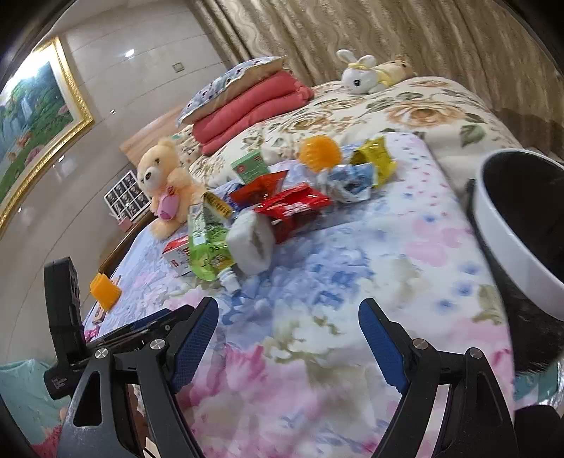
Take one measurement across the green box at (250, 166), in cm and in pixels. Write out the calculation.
Real size ≈ 4.6 cm
Opposite edges: (236, 174), (263, 160)
Size in pixels = √((263 - 236)² + (174 - 160)²) = 30 px
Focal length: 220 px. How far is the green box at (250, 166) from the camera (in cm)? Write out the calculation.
Depth = focal length × real size / size in pixels = 220 × 4.6 / 30 = 33.7 cm
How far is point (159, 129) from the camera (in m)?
1.093
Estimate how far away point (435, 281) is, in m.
0.136
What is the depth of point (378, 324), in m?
0.088
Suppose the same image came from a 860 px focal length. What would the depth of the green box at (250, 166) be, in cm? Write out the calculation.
Depth = focal length × real size / size in pixels = 860 × 4.6 / 30 = 131.9 cm
